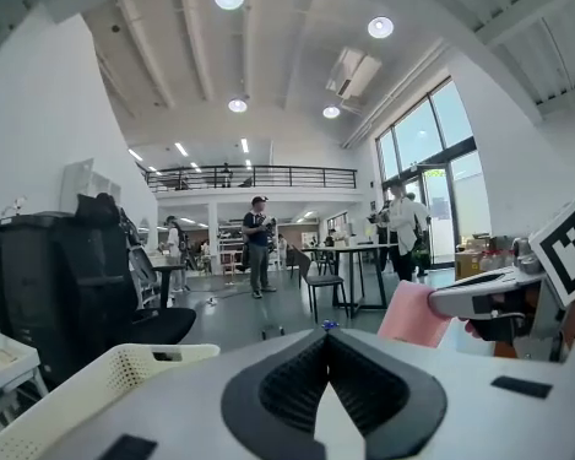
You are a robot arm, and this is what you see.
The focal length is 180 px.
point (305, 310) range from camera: 2.10m
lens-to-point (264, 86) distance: 5.16m
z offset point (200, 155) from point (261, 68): 2.17m
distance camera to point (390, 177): 4.98m
